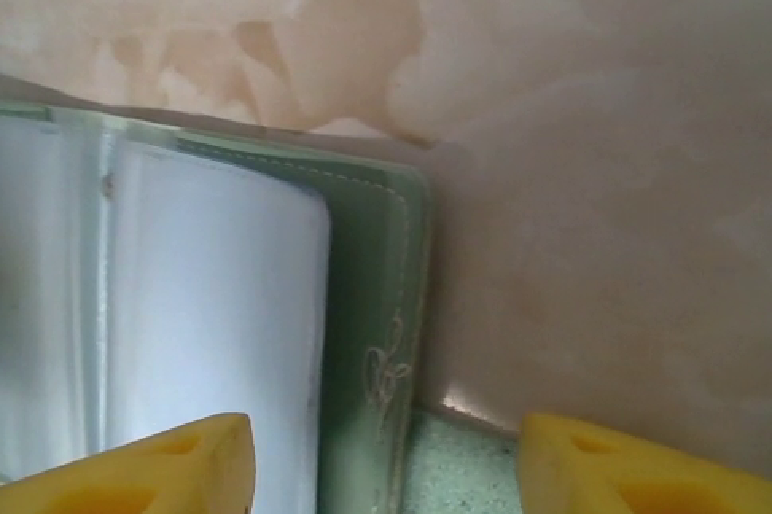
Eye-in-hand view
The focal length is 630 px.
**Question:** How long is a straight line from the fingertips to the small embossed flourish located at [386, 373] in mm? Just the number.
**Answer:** 15

